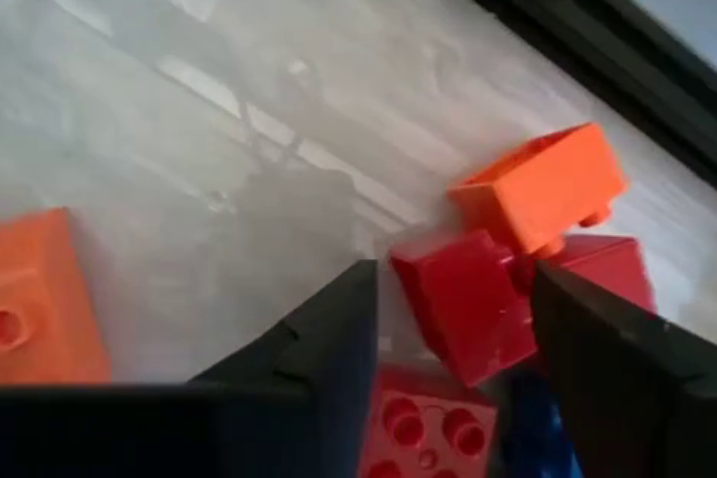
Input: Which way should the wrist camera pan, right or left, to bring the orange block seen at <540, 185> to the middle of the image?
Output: Right.
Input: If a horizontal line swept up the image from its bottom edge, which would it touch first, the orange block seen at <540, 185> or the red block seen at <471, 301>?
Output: The red block.
